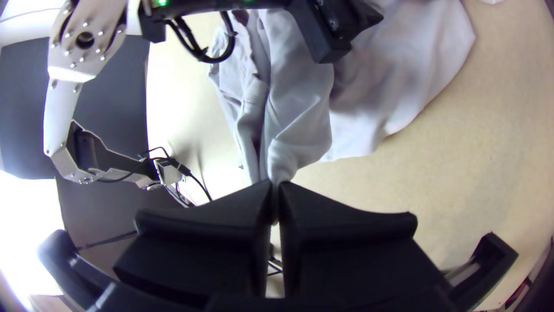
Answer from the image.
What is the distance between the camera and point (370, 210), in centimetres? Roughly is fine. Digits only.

23

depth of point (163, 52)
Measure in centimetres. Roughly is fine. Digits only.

52

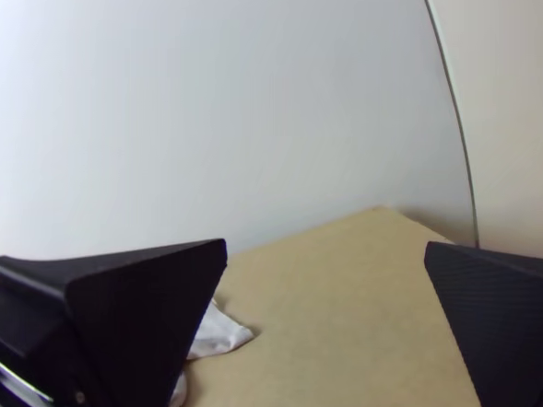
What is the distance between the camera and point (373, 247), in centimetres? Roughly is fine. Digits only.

43

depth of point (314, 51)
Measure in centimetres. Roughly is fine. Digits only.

55

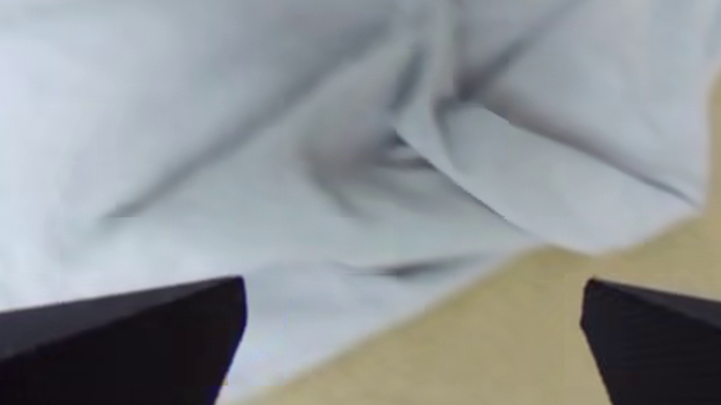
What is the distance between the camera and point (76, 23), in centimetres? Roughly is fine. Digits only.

24

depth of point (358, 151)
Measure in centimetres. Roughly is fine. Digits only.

25

